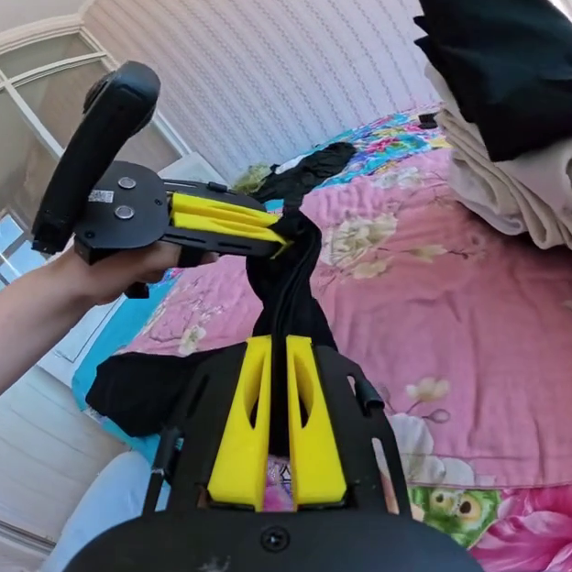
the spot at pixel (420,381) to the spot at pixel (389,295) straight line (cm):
15.5
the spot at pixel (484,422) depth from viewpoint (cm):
18.6
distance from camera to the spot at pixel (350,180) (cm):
93.2
